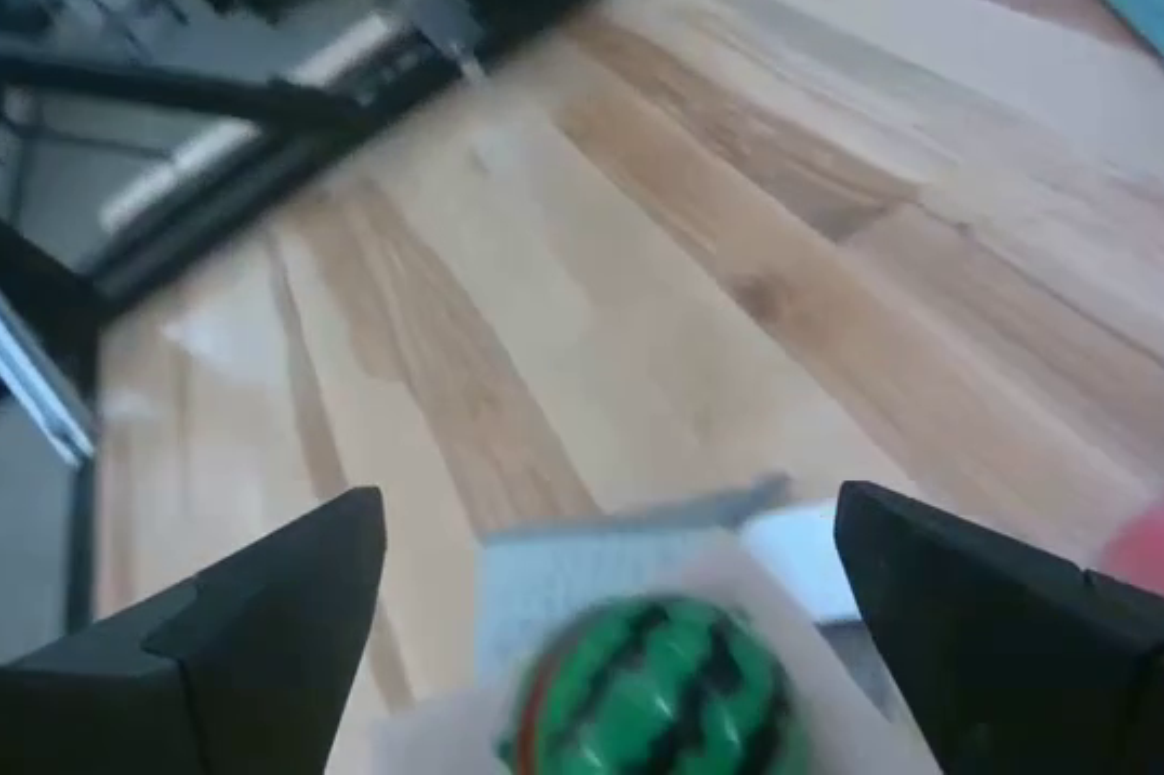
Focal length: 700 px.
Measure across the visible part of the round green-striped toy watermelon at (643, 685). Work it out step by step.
True span ~ 5.7 cm
Edges: (522, 685), (788, 685)
Span in the image = 788 - 522 = 266 px
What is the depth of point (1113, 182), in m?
0.238
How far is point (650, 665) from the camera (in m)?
0.138
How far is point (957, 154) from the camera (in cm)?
27.0
